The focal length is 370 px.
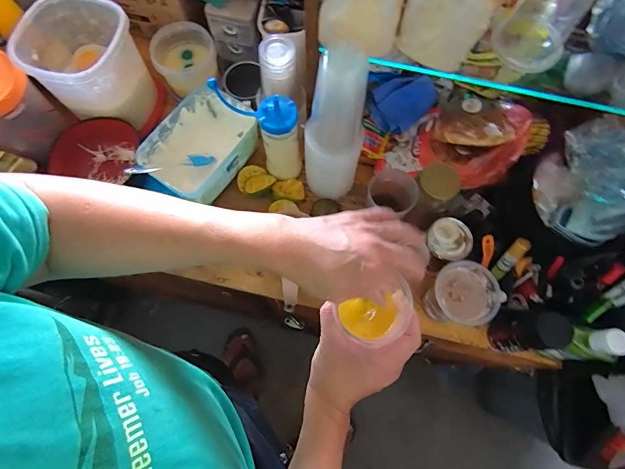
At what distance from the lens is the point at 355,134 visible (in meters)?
0.541

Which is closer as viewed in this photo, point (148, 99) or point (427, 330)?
point (427, 330)

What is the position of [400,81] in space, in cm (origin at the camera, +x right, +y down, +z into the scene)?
(16.0, -27.8, 67.8)

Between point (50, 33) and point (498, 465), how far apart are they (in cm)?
176.6

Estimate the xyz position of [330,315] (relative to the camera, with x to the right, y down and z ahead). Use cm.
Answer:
(1.9, 8.8, 40.6)

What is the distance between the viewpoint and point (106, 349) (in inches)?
11.82

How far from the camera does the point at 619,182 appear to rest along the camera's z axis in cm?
48.6

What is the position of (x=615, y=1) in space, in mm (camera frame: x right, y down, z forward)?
(351, -270, 432)

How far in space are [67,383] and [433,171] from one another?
520 millimetres

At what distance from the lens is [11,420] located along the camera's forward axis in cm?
20.1

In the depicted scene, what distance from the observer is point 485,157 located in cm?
61.8

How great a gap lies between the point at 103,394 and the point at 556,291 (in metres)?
0.597

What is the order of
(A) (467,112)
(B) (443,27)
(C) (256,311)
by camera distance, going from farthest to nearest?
(C) (256,311)
(A) (467,112)
(B) (443,27)

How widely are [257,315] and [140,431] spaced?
35.16 inches

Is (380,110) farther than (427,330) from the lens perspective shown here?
Yes

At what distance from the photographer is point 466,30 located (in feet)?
1.367

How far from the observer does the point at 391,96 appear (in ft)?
2.279

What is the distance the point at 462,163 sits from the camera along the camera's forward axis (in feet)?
2.070

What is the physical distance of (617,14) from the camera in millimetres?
442

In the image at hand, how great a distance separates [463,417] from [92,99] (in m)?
1.503

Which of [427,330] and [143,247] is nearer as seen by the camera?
[143,247]

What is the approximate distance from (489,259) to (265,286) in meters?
0.377

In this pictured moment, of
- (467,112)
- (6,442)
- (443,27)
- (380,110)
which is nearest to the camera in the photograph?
(6,442)
